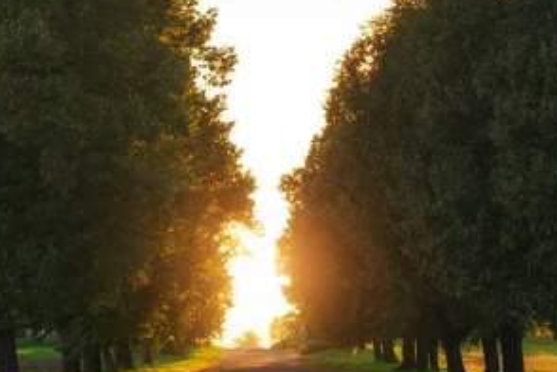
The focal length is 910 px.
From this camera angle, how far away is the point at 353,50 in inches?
1451

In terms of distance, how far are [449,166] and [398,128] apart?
7.16 metres

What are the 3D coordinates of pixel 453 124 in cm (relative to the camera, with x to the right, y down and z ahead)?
(444, -157, 2304)

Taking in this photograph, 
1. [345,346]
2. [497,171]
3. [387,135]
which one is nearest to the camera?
[497,171]

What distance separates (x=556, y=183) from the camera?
18626 mm

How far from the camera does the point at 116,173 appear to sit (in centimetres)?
2566

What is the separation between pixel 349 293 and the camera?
188 feet

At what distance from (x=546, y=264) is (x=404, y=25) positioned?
8.97 metres

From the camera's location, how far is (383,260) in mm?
37821

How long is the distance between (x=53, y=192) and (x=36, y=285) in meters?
2.55

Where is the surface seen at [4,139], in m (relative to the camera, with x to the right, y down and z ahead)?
(-7.90, -1.34, 26.18)

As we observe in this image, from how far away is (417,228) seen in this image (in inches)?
1074

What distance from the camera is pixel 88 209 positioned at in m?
25.6

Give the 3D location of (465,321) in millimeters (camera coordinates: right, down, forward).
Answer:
(7108, 5127, 35252)

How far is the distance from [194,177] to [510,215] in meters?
18.4

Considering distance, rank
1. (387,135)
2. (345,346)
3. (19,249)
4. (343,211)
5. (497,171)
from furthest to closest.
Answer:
1. (345,346)
2. (343,211)
3. (387,135)
4. (19,249)
5. (497,171)

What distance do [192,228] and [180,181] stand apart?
393 inches

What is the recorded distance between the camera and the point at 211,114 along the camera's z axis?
138 ft

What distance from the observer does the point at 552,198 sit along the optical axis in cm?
1911

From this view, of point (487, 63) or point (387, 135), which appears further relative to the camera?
point (387, 135)

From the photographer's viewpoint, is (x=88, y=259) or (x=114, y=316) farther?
(x=114, y=316)

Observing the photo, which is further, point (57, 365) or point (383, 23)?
point (57, 365)

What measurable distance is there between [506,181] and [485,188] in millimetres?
2659
